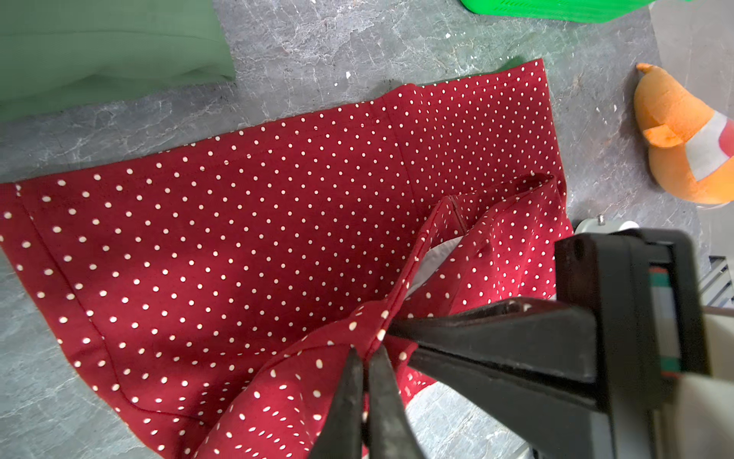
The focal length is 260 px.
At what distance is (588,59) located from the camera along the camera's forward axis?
386mm

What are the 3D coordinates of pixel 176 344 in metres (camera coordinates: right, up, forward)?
(-0.133, -0.082, 0.179)

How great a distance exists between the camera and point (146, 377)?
0.168 m

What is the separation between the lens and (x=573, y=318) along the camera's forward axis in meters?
0.084

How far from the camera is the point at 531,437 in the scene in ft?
0.281

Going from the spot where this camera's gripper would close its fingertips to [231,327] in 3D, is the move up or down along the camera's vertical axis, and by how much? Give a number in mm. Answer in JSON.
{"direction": "down", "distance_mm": 26}

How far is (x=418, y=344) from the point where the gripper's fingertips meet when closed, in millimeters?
22

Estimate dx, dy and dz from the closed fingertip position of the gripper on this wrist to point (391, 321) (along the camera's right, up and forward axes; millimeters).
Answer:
(11, 8, 17)

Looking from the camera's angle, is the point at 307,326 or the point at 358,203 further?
the point at 358,203

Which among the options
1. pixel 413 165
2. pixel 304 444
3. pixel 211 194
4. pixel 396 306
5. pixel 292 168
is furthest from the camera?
pixel 413 165

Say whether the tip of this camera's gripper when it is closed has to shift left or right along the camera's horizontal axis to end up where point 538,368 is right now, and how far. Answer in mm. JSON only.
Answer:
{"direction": "right", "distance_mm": 57}

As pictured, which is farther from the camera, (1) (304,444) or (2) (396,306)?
(1) (304,444)

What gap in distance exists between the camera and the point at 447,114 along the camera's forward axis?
0.277 m

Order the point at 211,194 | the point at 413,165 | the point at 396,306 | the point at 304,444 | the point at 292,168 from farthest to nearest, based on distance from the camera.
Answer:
the point at 413,165, the point at 292,168, the point at 211,194, the point at 304,444, the point at 396,306

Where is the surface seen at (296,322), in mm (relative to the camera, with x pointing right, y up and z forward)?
(-56, -78, 207)

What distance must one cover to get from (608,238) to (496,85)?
0.906ft

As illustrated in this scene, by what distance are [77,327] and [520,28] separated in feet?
1.685

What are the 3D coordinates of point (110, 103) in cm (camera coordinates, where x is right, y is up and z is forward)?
(-17.9, 7.5, 17.8)

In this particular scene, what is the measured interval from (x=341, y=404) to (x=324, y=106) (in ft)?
0.726

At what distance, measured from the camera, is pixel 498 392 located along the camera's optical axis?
0.293 ft

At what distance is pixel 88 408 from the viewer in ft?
0.535

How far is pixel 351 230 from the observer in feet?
0.755

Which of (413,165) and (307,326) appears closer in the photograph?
(307,326)

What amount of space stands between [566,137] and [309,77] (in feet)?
1.156

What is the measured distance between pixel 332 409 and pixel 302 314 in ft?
0.493

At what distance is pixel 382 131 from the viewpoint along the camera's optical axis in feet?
0.804

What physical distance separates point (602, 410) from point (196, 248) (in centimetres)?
22.8
